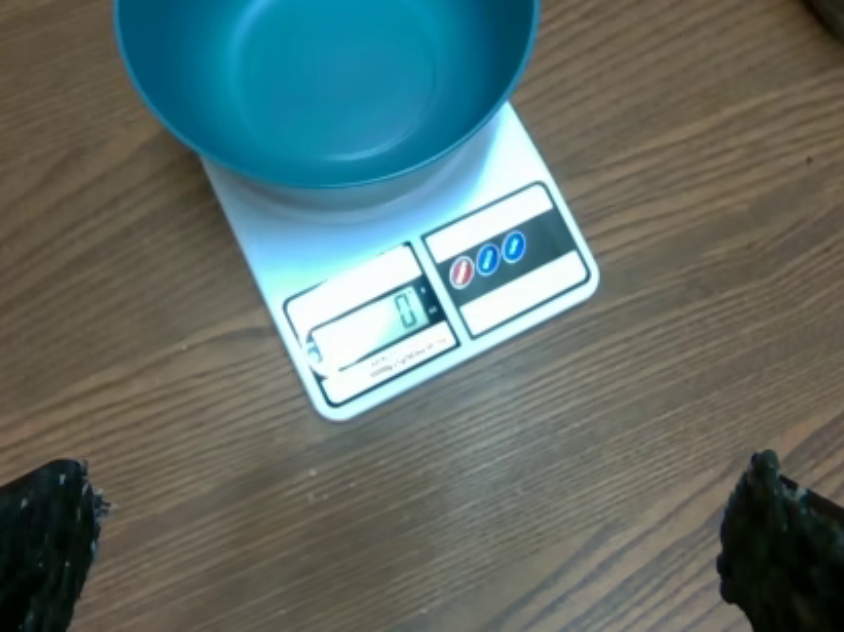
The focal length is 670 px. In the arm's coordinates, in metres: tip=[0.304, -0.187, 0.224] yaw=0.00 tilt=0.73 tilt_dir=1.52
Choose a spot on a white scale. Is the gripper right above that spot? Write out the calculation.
White scale: pixel (411, 280)
Spot straight below the gripper: (396, 465)
Error right in the image ≈ 0.005 m
Error up in the image ≈ 0.086 m
Image right, in the arm's axes = (cos(yaw), sin(yaw)) = (cos(0.00), sin(0.00)) = (1.000, 0.000)
Image up, in the arm's axes = (-sin(yaw), cos(yaw)) = (0.000, 1.000)
Move = error right × image right + error up × image up = 0.005 × (1.000, 0.000) + 0.086 × (0.000, 1.000) = (0.005, 0.086) m
Target = tip + move = (0.304, -0.187) + (0.005, 0.086) = (0.309, -0.101) m
Distance to move = √(0.005² + 0.086²) = 0.086 m
Lined up (within 0.02 m)? 0.086 ≥ 0.02, so no
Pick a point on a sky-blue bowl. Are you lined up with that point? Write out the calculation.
Sky-blue bowl: pixel (325, 13)
Spot straight below the gripper: (396, 465)
Error right in the image ≈ -0.040 m
Error up in the image ≈ 0.214 m
Image right, in the arm's axes = (cos(yaw), sin(yaw)) = (cos(0.00), sin(0.00)) = (1.000, 0.000)
Image up, in the arm's axes = (-sin(yaw), cos(yaw)) = (0.000, 1.000)
Move = error right × image right + error up × image up = -0.040 × (1.000, 0.000) + 0.214 × (0.000, 1.000) = (-0.040, 0.214) m
Target = tip + move = (0.304, -0.187) + (-0.040, 0.214) = (0.264, 0.027) m
Distance to move = √((-0.040)² + 0.214²) = 0.218 m
Lined up (within 0.02 m)? 0.218 ≥ 0.02, so no
